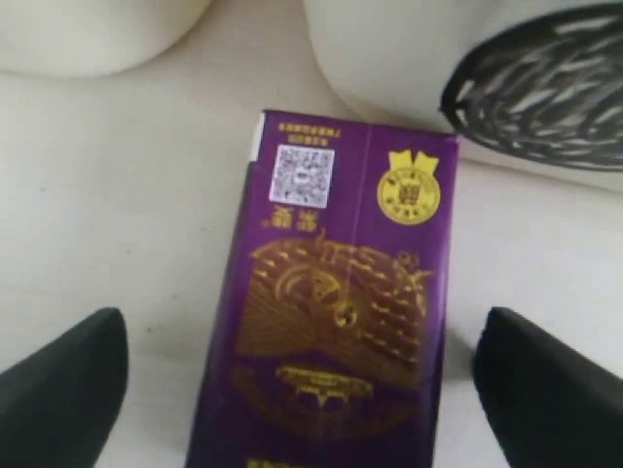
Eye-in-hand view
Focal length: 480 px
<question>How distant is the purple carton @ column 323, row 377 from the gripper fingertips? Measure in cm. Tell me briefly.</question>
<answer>That's about 2.0 centimetres.</answer>
